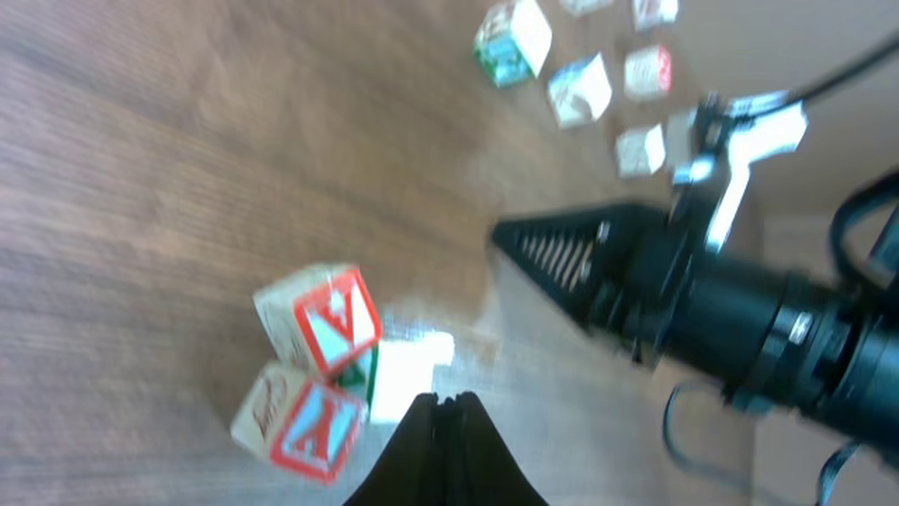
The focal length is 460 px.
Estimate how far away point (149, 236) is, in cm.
14.4
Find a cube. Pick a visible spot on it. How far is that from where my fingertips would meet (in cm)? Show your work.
Where the fingertips would meet: pixel (446, 415), depth: about 9.5 cm
Cube: pixel (513, 40), depth: about 24.2 cm
Forward = object depth - fingertip depth = 24.2 - 9.5 = 14.7 cm
Right of the fingertips: about 3.4 cm
Down from the fingertips: about -14.8 cm
Distance = sqrt(forward^2 + right^2 + down^2) = sqrt(14.7^2 + 3.4^2 + (-14.8)^2) = 21.1 cm
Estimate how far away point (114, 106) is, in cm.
13.8
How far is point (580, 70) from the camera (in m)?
0.299
